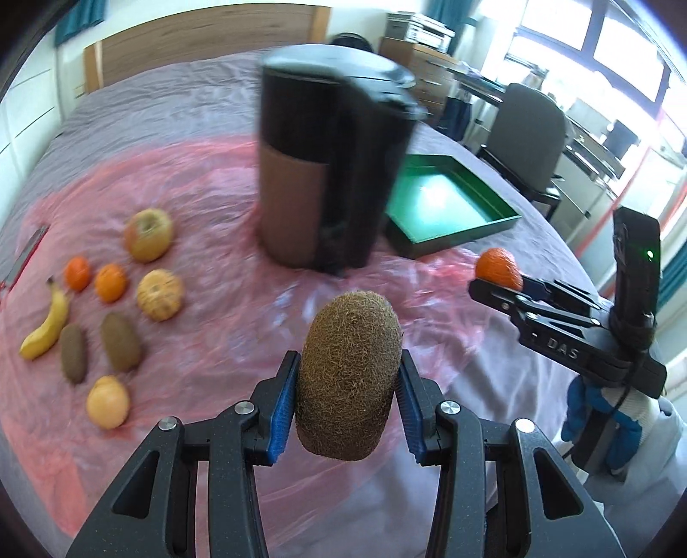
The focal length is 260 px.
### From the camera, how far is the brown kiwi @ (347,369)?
I'd estimate 9.2 cm.

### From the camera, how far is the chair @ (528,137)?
I'd estimate 81.7 cm.

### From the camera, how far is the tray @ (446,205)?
I'd estimate 42.8 cm.

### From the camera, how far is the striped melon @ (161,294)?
I'd estimate 22.1 cm.

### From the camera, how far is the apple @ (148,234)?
I'd estimate 24.9 cm.

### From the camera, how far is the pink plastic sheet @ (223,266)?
I'd estimate 28.0 cm.

